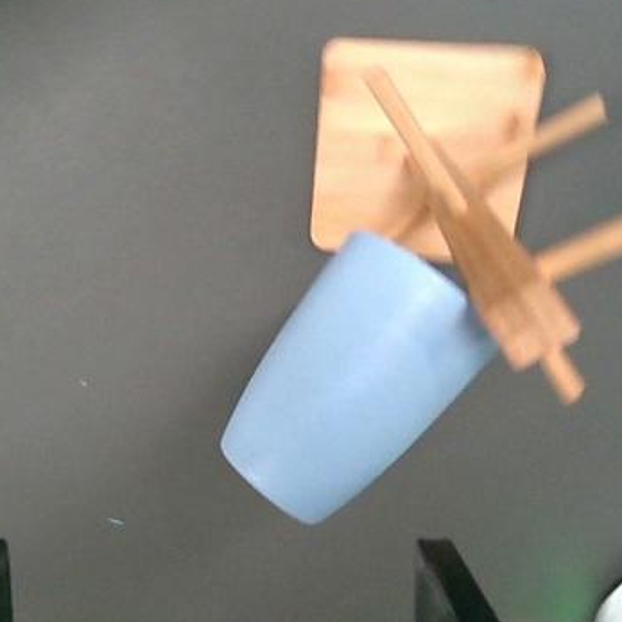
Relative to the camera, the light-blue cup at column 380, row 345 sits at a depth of 25.8 cm.
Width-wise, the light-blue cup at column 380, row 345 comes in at 6.9 cm.
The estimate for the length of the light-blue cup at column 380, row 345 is 10.7 cm.
